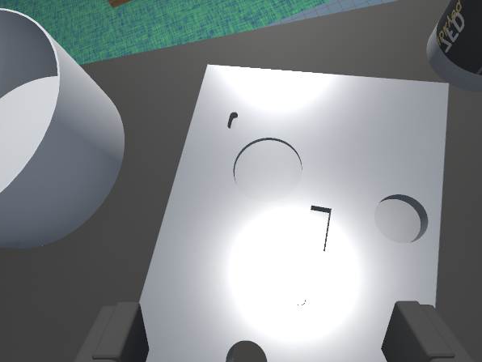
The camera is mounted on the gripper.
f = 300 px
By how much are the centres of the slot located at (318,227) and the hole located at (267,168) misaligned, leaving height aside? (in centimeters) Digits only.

5

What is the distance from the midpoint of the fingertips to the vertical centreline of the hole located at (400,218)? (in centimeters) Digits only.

8

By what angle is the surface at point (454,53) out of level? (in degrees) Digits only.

90

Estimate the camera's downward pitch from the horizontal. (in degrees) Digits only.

69

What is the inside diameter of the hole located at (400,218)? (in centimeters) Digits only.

3

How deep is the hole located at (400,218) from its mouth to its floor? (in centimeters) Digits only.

1

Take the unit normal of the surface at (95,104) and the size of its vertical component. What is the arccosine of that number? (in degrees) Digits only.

89

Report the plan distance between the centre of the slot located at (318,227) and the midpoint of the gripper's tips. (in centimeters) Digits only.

5

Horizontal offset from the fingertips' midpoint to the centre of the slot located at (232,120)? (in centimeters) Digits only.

12

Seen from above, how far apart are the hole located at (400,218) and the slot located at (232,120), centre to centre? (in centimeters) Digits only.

11

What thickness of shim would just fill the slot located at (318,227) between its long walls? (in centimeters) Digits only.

1

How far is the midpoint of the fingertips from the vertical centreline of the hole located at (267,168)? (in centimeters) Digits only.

8

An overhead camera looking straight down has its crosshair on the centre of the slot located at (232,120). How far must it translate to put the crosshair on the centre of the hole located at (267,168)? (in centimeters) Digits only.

4

